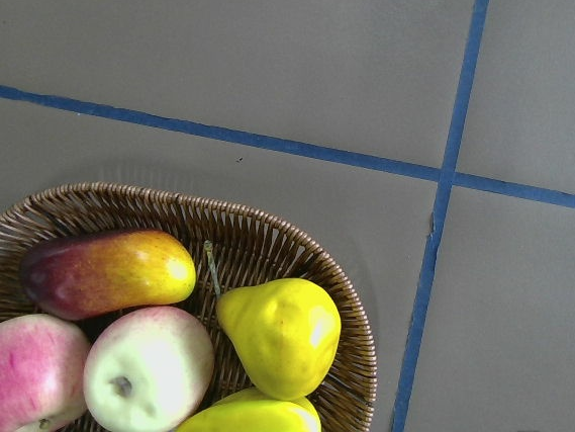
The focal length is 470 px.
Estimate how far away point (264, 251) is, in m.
0.342
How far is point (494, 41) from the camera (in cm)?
35.4
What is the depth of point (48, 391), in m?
0.286
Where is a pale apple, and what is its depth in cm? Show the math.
Position in the image: (149, 365)
Endpoints: (85, 368), (212, 368)
Size in the image = 212 - 85 = 127 px
Real size ≈ 7.7 cm
Depth = focal length * real size / size in the image = 470 * 7.7 / 127 = 28.5 cm
